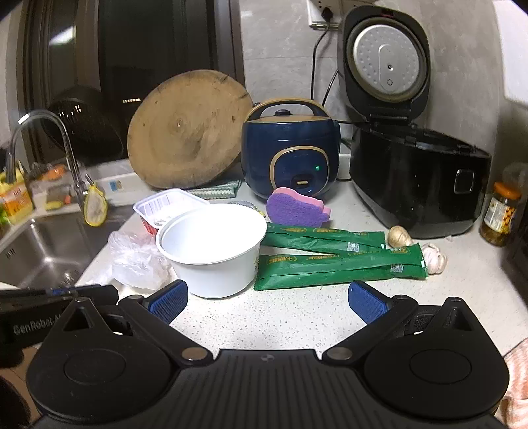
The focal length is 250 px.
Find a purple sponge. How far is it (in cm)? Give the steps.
Pixel: (286, 207)
Edge pixels: (266, 203), (330, 213)
Size in the image = √((330 − 266)² + (213 − 203)²) = 65 px
Real size ≈ 11.0 cm
Depth = focal length × real size / size in the image = 250 × 11.0 / 65 = 42.3 cm
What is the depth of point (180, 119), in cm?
59.0
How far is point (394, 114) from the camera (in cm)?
52.7
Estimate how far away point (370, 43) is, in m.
0.44
